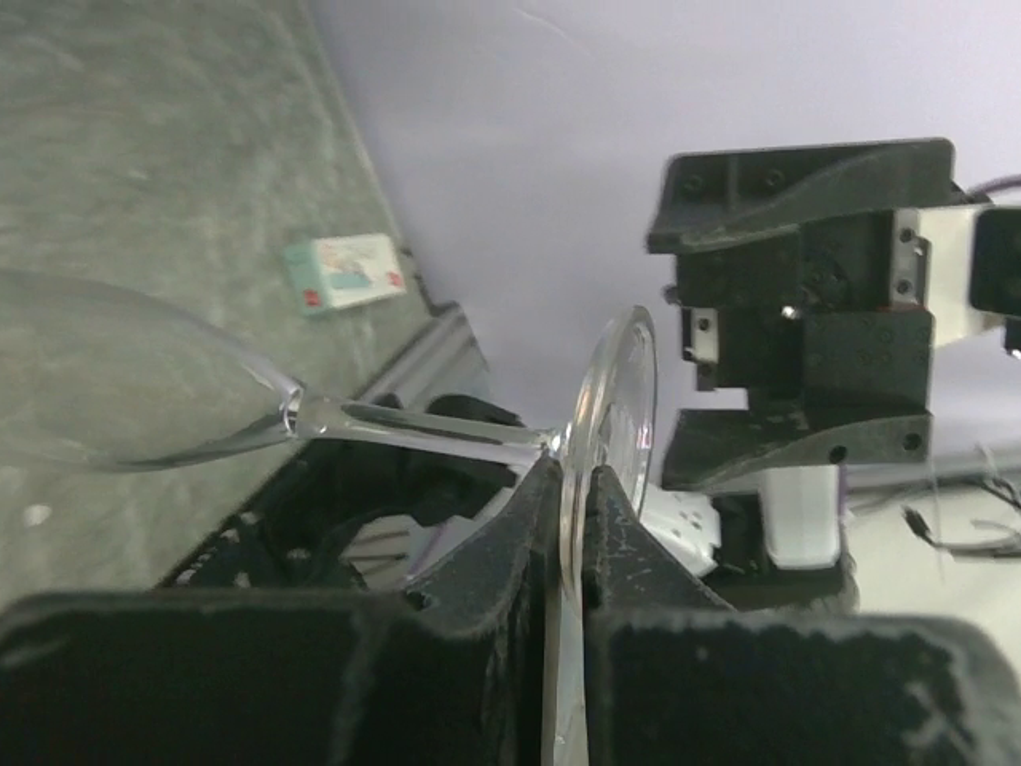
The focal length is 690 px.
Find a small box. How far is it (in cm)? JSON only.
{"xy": [346, 268], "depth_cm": 56.4}
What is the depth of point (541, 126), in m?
0.680
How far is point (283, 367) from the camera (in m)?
0.523
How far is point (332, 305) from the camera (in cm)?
54.3
